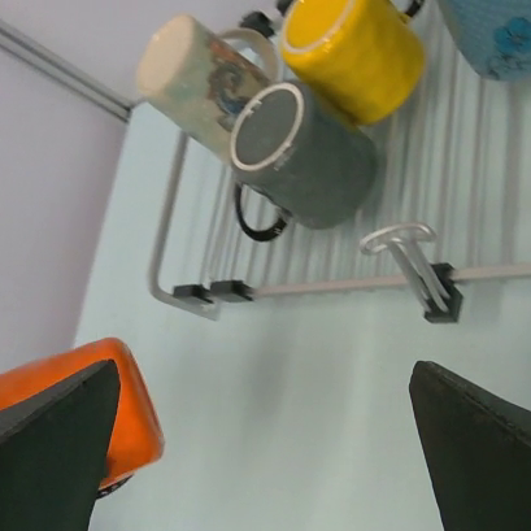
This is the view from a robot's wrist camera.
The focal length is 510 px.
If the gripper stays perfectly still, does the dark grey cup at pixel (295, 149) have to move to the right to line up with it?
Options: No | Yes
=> No
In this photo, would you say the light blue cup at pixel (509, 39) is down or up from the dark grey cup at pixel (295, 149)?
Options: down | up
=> up
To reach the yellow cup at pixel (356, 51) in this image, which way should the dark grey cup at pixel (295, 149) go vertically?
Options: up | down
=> up
